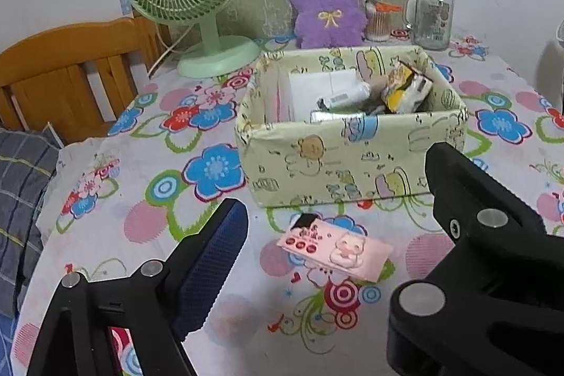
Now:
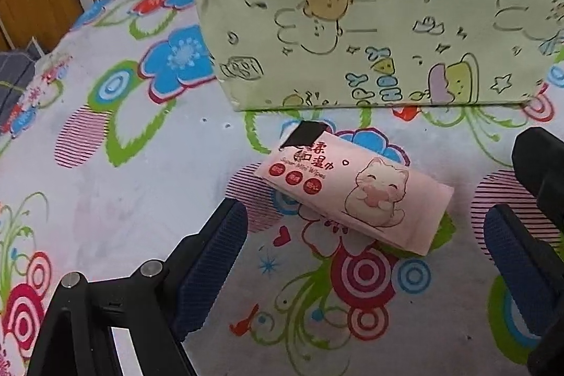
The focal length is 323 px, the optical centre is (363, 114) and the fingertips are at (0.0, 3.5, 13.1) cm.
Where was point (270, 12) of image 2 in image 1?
[282, 156]
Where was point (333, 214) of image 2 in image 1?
[324, 264]
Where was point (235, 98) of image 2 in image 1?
[261, 201]
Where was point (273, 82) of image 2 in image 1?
[284, 192]
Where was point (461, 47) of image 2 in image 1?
[391, 164]
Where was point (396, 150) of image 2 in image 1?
[359, 227]
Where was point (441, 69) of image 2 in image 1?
[382, 177]
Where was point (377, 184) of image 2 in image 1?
[347, 246]
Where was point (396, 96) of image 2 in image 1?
[357, 195]
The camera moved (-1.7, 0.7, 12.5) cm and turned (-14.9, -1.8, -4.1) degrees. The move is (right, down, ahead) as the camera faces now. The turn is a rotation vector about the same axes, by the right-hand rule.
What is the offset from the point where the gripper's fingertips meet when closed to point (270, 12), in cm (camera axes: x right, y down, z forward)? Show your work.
In image 1: (282, 156)
Lens distortion: too large to triangulate
Depth ≈ 13.3 cm
Right of the camera ≈ -4.1 cm
Down from the camera ≈ -4.5 cm
Offset = (right, down, depth) - fingertips = (-4.1, -4.5, 13.3) - (0.0, 3.5, 13.1) = (-4.1, -8.0, 0.2) cm
Would the fingertips close on that exact spot? no
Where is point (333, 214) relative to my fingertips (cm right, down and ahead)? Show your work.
In image 1: (324, 264)
Lens distortion: too large to triangulate
Depth ≈ 13.9 cm
Right of the camera ≈ -1.3 cm
Down from the camera ≈ 4.5 cm
Offset = (right, down, depth) - fingertips = (-1.3, 4.5, 13.9) - (0.0, 3.5, 13.1) = (-1.3, 1.0, 0.8) cm
Would the fingertips close on that exact spot? maybe
